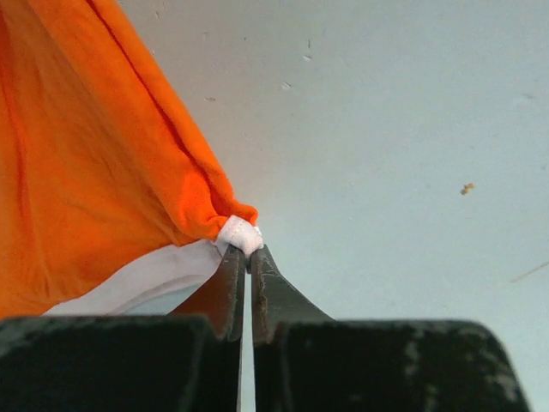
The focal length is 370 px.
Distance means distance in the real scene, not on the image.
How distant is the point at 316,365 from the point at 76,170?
177 millimetres

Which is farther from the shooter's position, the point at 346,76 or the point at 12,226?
the point at 12,226

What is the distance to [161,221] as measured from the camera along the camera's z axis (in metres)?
0.17

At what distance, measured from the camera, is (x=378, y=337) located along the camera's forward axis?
0.03 m

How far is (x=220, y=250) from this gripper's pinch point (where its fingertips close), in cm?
1.3

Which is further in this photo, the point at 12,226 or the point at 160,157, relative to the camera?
the point at 12,226

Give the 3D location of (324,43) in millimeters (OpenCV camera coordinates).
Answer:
(19, -62, 142)

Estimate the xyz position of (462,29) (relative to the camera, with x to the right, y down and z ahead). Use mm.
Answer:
(66, -62, 132)

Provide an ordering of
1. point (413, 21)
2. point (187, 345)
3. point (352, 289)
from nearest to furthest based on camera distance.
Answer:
point (187, 345), point (413, 21), point (352, 289)

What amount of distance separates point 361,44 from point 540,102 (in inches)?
2.63

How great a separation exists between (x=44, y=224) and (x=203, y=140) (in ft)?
0.33

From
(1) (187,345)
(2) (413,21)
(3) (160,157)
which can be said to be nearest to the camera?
(1) (187,345)

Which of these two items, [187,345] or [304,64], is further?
[304,64]

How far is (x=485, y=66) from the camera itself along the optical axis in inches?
5.31

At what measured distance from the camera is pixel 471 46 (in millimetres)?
133

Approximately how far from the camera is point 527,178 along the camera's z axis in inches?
5.76

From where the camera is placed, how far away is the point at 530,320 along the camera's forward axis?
0.551 ft

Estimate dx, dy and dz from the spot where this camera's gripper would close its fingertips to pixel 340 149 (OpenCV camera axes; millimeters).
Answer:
(37, -43, 7)

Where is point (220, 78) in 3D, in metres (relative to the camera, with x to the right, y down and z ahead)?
(-0.023, -0.054, 0.154)

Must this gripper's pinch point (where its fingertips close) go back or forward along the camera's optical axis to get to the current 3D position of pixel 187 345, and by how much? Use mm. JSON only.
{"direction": "back", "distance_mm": 115}

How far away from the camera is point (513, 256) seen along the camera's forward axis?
159 mm

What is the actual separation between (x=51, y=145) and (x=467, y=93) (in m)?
0.18

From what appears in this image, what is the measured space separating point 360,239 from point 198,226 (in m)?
0.07

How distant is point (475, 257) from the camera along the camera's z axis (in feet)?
0.53

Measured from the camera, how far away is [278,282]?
10.2 centimetres

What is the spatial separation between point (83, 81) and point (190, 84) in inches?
1.73

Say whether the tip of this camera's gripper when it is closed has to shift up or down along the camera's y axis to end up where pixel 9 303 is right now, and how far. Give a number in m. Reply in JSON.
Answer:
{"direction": "down", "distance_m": 0.038}
